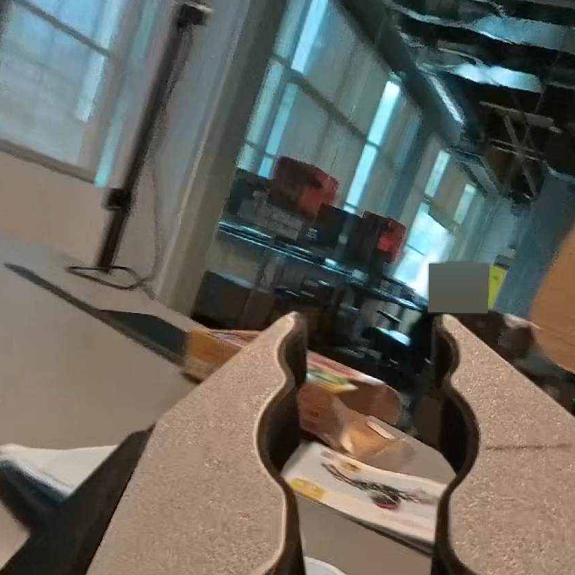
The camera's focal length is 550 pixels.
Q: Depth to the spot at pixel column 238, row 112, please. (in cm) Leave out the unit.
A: 385.8
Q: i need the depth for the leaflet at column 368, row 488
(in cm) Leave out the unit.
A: 40.1
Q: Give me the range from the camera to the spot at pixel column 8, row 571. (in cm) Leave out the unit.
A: 7.3
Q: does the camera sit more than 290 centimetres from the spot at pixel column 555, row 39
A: Yes.
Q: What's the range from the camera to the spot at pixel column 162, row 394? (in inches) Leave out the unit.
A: 18.7
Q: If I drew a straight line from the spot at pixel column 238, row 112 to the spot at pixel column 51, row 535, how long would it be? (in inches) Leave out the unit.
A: 155.3
